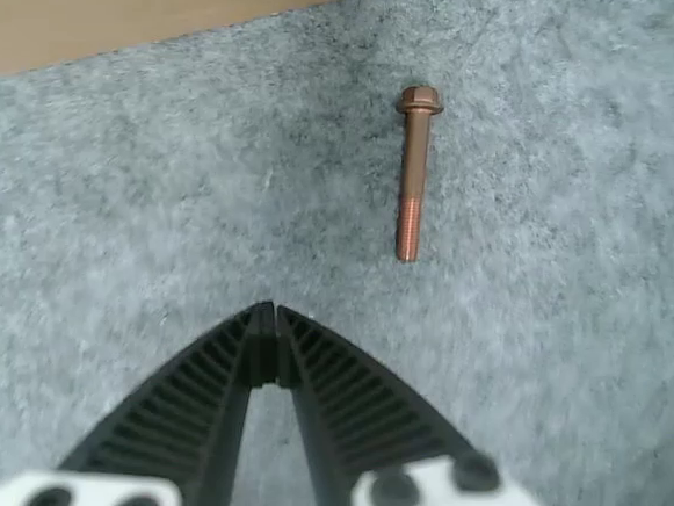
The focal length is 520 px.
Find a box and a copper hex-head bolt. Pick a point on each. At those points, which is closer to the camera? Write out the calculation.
Box: pixel (19, 9), depth ~ 17.2 cm
Copper hex-head bolt: pixel (420, 100), depth ~ 22.2 cm
Depths: 17.2 < 22.2
Closer to the camera: box
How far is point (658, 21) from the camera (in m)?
0.255
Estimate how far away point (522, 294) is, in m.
0.241
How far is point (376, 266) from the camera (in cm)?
23.3
